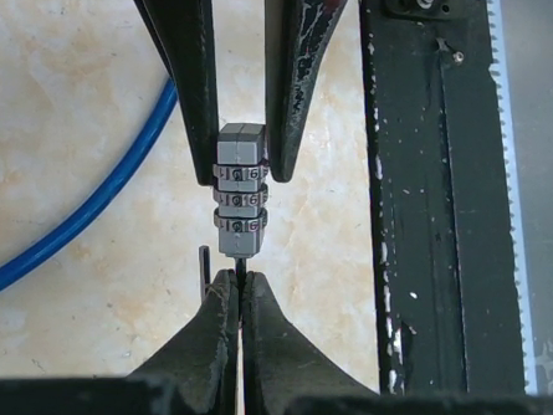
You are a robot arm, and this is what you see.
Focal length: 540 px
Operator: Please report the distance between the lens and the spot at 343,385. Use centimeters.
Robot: Around 7.6 centimeters.
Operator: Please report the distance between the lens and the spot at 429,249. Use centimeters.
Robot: Around 41.5 centimeters.
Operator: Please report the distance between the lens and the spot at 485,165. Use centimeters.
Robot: Around 44.1 centimeters.
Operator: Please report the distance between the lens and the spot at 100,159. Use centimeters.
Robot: Around 34.3 centimeters.
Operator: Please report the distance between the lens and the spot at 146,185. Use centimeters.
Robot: Around 35.1 centimeters.
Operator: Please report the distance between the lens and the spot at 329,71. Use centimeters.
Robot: Around 41.2 centimeters.
